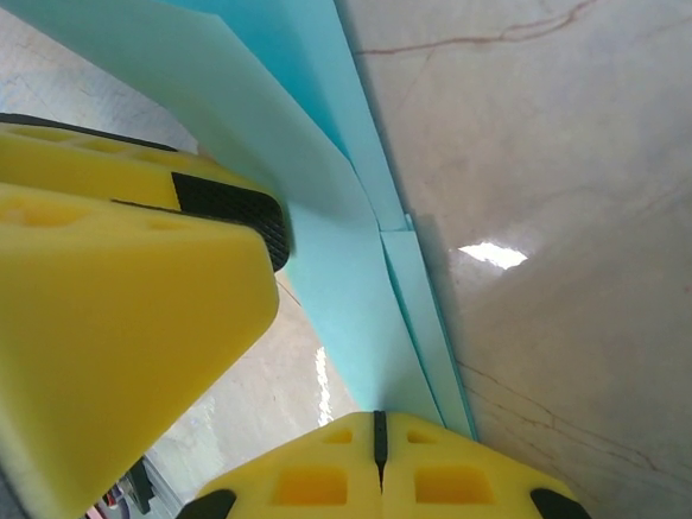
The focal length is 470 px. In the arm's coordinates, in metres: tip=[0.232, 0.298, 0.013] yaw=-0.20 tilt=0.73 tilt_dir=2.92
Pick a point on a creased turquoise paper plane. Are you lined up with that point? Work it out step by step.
Creased turquoise paper plane: at (386, 368)
Where the gripper would land if lowered vertically: (397, 425)
Gap right in the image ≈ -0.001 m
Gap up in the image ≈ 0.016 m
Image right, in the arm's axes = (cos(yaw), sin(yaw)) = (cos(-0.20), sin(-0.20)) = (0.980, -0.199)
Image up, in the arm's axes = (-sin(yaw), cos(yaw)) = (0.199, 0.980)
Move = gap right × image right + gap up × image up = -0.001 × (0.980, -0.199) + 0.016 × (0.199, 0.980) = (0.002, 0.016) m
Goal = tip + move = (0.232, 0.298) + (0.002, 0.016) = (0.234, 0.314) m
Distance to move = √(0.002² + 0.016²) = 0.016 m
Lined up (within 0.02 m)? 0.016 < 0.02, so yes
